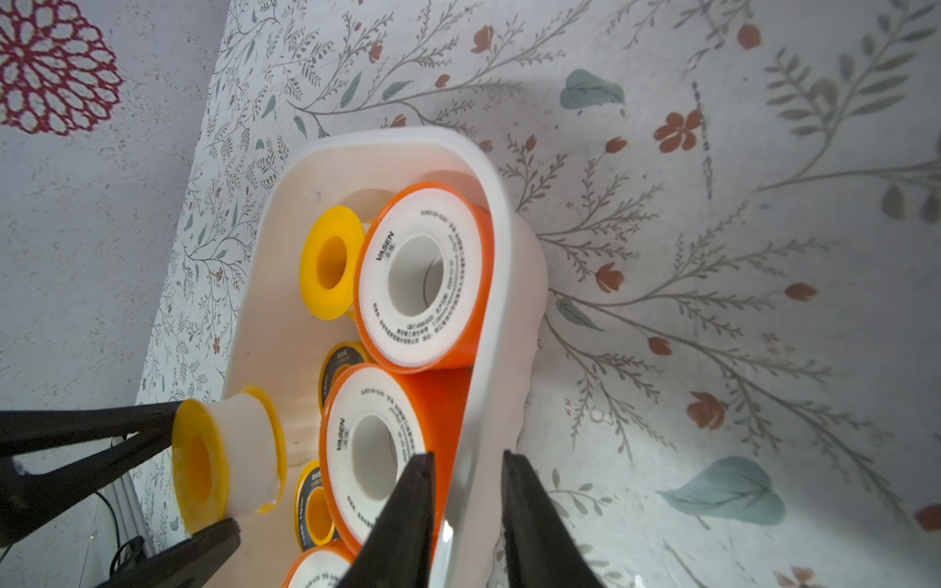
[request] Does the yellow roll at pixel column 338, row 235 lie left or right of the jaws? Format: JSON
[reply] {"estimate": "left"}
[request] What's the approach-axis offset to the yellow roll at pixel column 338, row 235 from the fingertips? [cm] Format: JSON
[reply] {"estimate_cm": 10.8}
